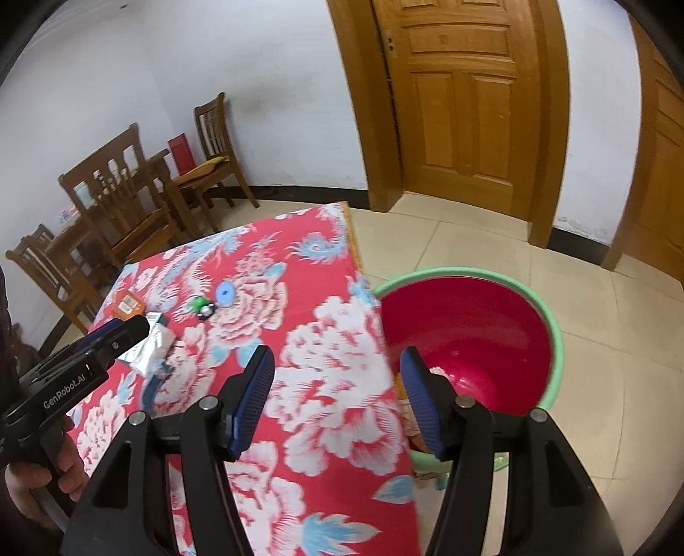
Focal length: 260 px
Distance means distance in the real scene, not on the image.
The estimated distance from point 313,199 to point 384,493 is 169.7cm.
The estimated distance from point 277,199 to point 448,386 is 196.5cm.
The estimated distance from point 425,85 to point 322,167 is 77.5cm.
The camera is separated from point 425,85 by 100.2cm.
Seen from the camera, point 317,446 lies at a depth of 18.1cm.
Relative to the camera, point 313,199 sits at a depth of 167.4cm.
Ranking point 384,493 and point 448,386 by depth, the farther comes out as point 384,493.
